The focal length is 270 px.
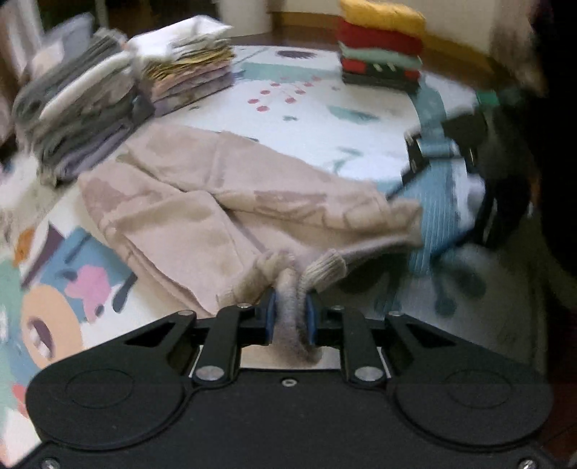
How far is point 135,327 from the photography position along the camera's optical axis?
223 millimetres

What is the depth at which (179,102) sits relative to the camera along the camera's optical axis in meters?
0.50

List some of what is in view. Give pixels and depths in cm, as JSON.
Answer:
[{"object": "beige knit garment", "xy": [202, 202], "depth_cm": 27.8}, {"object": "patterned play mat", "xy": [317, 119], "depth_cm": 45.0}]

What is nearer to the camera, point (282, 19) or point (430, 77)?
point (430, 77)

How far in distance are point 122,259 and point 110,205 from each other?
0.294 feet

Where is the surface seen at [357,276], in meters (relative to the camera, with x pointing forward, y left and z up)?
(0.255, -0.068, -0.042)

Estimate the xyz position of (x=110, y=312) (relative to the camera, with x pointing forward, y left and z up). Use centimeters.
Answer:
(23.1, 19.0, -8.6)

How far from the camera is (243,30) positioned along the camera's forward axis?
3.588ft

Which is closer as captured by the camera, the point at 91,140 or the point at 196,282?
the point at 196,282

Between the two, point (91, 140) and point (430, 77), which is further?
point (430, 77)

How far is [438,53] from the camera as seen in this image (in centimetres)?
98.0

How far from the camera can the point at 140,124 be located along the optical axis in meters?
0.48

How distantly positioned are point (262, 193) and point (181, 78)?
379 mm

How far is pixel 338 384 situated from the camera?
0.06 meters

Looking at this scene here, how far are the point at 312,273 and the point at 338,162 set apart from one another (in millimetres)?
249

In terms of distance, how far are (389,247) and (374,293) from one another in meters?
0.05

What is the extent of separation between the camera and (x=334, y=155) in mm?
379

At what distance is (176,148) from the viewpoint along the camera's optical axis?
36.8cm
